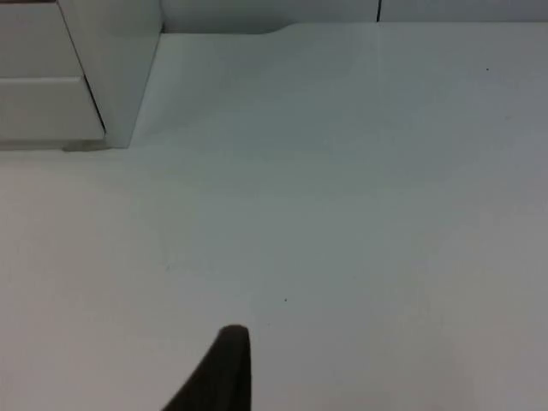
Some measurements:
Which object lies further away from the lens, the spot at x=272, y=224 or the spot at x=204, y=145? The spot at x=204, y=145 is further.
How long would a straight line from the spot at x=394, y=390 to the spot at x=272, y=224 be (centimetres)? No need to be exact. Somewhere around 19 centimetres.
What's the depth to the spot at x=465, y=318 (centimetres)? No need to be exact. Maybe 43 centimetres.
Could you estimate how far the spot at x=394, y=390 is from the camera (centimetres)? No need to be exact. The spot at x=394, y=390 sits about 39 centimetres away.
